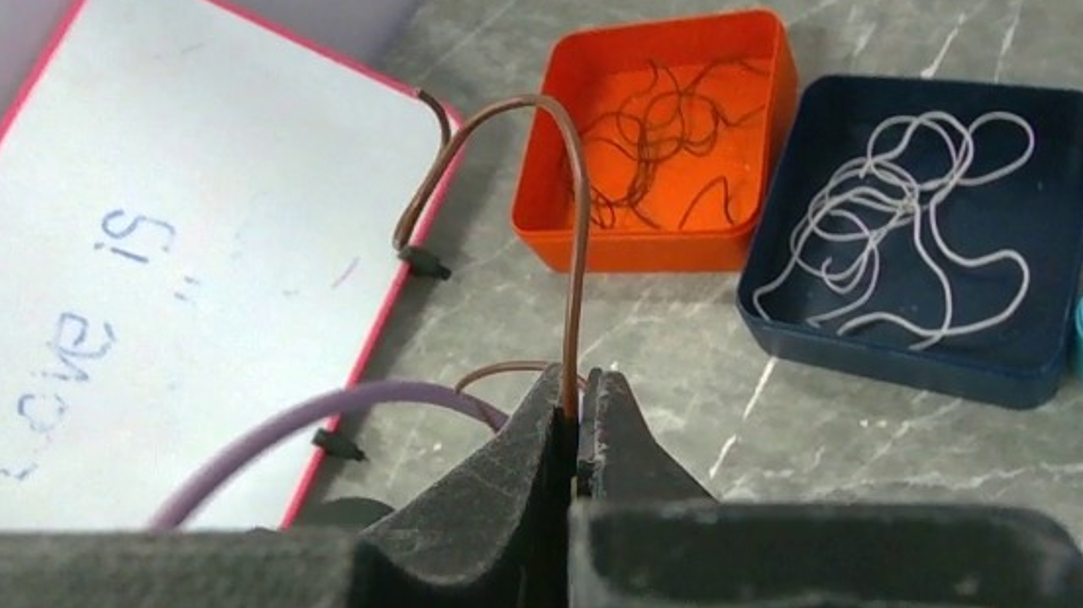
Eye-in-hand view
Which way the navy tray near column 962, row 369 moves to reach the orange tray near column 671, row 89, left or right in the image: left.
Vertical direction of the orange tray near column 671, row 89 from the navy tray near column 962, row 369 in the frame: up
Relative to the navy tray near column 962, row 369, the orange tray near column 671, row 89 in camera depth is farther.
